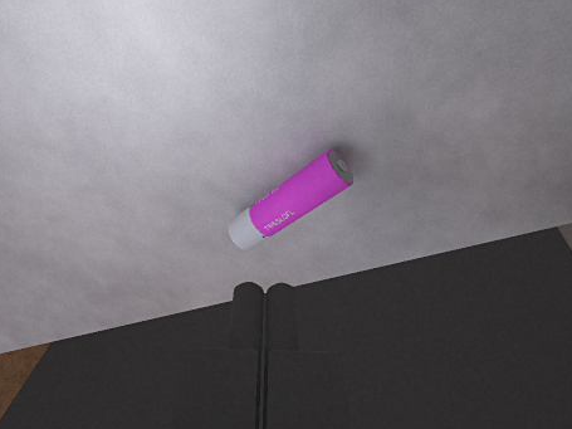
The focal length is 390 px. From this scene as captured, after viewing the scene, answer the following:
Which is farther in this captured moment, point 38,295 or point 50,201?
point 38,295

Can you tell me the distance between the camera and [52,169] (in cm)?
20.1

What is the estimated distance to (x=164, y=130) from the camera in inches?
7.00

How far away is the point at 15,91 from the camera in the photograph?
0.571ft

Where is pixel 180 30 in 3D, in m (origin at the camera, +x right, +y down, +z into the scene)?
(-0.041, -0.071, 0.149)

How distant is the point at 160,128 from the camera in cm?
17.8

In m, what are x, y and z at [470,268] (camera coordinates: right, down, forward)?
(0.566, 0.166, 1.220)

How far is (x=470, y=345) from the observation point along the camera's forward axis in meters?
1.459

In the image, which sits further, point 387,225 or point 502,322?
point 502,322

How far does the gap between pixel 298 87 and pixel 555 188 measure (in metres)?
0.119

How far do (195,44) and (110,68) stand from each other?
1.60 inches

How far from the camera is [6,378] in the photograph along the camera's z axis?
1397mm

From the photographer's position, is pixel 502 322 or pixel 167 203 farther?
pixel 502 322

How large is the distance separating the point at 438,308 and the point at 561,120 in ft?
4.331

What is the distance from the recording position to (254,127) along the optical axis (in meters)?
0.171

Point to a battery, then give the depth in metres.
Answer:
(291, 200), 0.173 metres

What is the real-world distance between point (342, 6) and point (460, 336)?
1522mm

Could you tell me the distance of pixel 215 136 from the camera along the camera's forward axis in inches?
6.95
